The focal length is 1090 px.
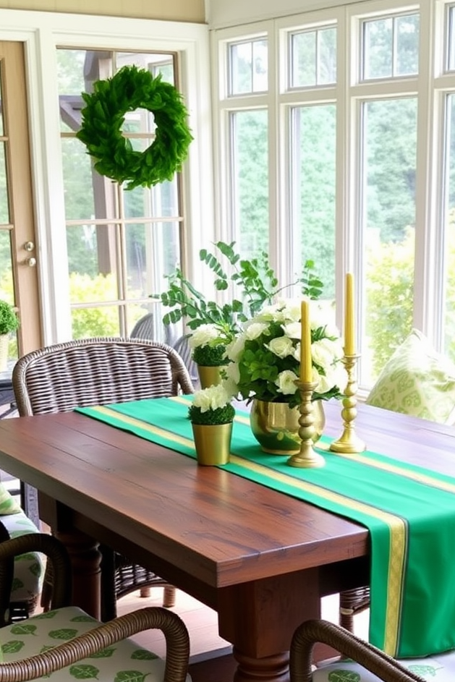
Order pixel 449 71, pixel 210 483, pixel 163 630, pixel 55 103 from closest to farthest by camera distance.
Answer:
1. pixel 163 630
2. pixel 210 483
3. pixel 449 71
4. pixel 55 103

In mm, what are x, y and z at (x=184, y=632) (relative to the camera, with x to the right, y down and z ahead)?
(-82, 560, 2058)

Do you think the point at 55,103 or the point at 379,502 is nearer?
the point at 379,502

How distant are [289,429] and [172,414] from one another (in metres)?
0.67

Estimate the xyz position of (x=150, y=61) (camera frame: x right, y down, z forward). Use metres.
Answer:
(-0.42, -1.50, 5.95)

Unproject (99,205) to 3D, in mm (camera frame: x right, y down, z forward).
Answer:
(-681, -720, 5839)

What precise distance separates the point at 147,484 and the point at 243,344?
394mm

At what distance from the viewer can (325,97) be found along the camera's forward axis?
537 centimetres

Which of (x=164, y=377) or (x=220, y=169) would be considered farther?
(x=220, y=169)

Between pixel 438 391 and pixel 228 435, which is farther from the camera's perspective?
pixel 438 391

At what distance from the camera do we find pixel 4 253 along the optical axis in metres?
5.58

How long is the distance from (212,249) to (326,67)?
4.13 feet

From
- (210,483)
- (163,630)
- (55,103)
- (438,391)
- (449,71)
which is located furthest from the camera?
(55,103)

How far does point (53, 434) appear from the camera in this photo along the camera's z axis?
2.97 metres

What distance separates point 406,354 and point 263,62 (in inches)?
112

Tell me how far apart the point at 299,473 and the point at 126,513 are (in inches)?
17.8

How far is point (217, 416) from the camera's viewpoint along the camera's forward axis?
252 centimetres

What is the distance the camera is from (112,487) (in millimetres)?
2401

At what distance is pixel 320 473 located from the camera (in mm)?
2434

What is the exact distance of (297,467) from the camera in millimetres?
2494

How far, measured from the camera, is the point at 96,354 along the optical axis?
12.0 feet

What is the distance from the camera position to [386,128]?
5074 millimetres

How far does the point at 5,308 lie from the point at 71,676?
8.55 feet
